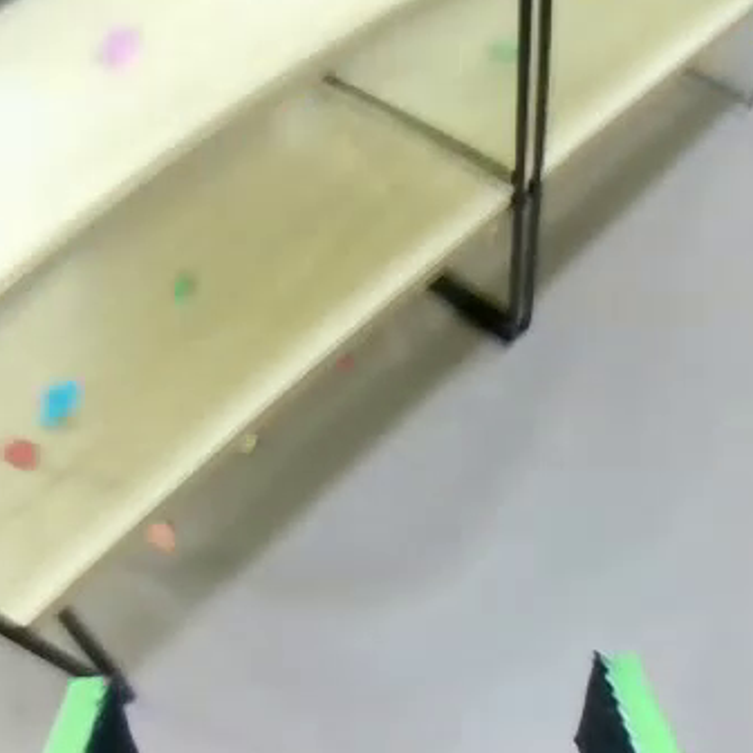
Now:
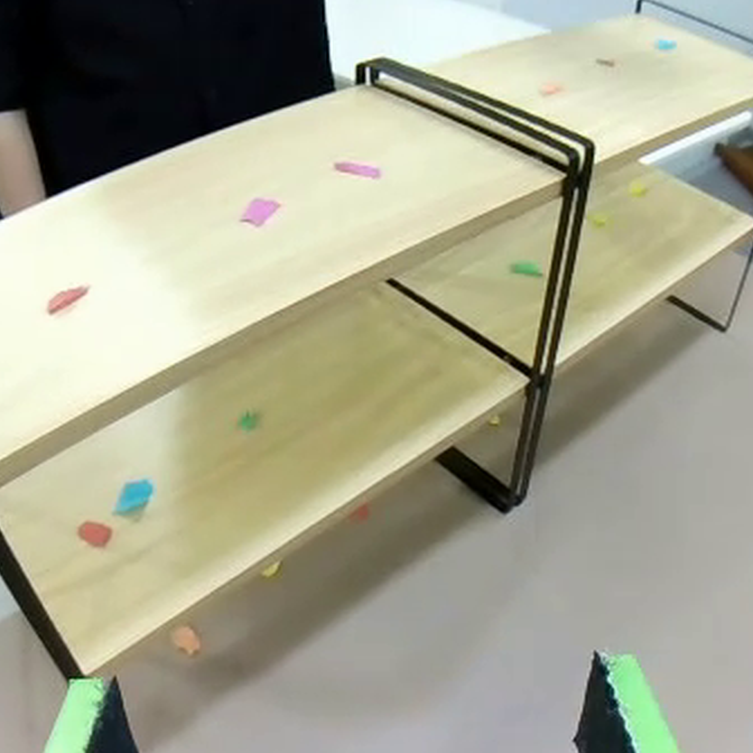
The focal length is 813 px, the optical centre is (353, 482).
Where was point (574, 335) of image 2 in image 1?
[567, 129]
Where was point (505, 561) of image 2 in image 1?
[515, 399]
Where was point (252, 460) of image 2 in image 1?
[188, 334]
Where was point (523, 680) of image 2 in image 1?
[544, 542]
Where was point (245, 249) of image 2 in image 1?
[102, 98]
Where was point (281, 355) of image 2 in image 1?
[218, 198]
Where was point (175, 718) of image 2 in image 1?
[160, 625]
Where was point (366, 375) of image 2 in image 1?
[318, 208]
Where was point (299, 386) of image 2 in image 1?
[239, 233]
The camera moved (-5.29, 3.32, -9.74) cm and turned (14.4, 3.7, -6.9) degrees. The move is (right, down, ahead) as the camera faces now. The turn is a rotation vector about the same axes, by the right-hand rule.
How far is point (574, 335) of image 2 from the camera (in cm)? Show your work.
Match in image 1: (567, 129)
Lens distortion: too large to triangulate
Estimated depth ≈ 66.1 cm
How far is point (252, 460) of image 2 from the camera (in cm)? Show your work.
Match in image 1: (188, 334)
Lens distortion: small
Without the rotation = (188, 334) rotated by (-14.4, -3.7, 6.9) degrees = (142, 517)
Shift in x = 142 - 252 = -110 px
Pixels from centre = 142 - 353 = -211 px
Depth = (focal length × move right - pixels from centre × move ahead) / shift = (813 × (-5.29) - (-211) × (-9.74)) / (-110) = (-4300.77 - 2055.14) / (-110) = -6355.91 / (-110) = 57.8 cm
